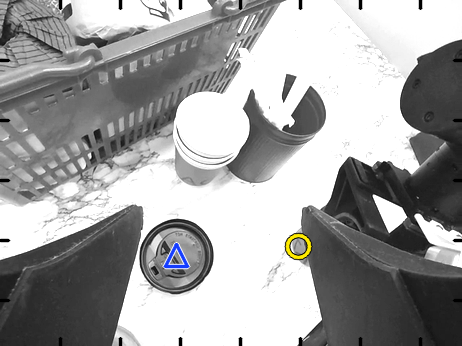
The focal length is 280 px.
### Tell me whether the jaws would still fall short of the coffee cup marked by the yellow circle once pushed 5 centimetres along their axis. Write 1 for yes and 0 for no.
1

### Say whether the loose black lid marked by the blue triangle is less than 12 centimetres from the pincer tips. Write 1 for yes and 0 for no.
0

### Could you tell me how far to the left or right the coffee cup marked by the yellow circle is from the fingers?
My estimate is 10.8 centimetres right.

